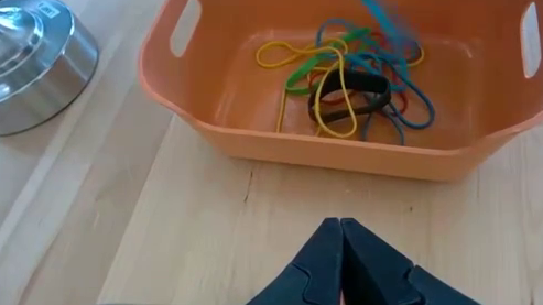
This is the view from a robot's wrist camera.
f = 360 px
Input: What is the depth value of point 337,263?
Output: 7.3cm
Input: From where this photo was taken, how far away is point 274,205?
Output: 22.2cm
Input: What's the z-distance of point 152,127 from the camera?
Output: 27.3cm
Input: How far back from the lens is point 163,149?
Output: 26.0cm
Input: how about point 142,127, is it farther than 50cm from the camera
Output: no
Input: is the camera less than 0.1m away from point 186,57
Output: no
